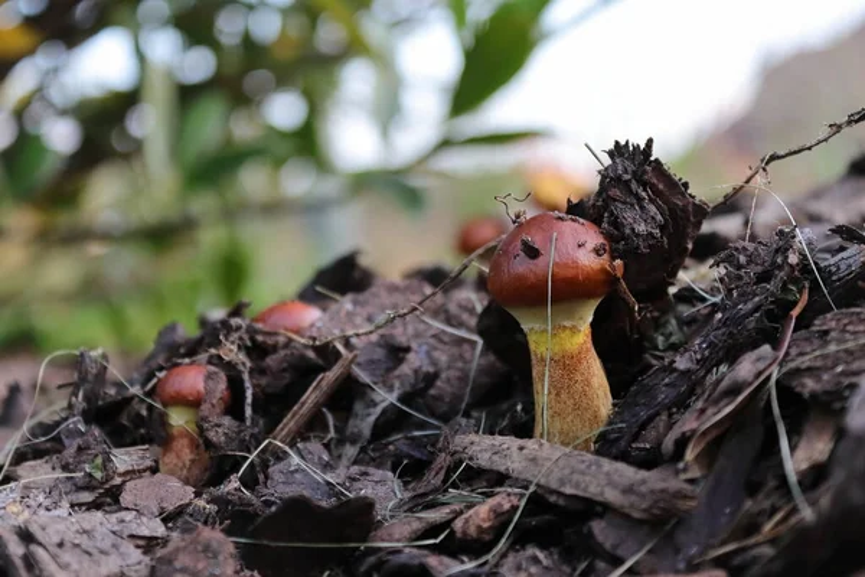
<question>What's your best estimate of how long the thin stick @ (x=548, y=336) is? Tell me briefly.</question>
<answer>It comes to about 5.9 centimeters.</answer>
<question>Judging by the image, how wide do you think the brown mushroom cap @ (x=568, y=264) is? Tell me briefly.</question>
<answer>About 3.4 centimeters across.</answer>
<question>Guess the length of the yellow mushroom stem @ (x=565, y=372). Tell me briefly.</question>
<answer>My estimate is 4.3 centimeters.</answer>
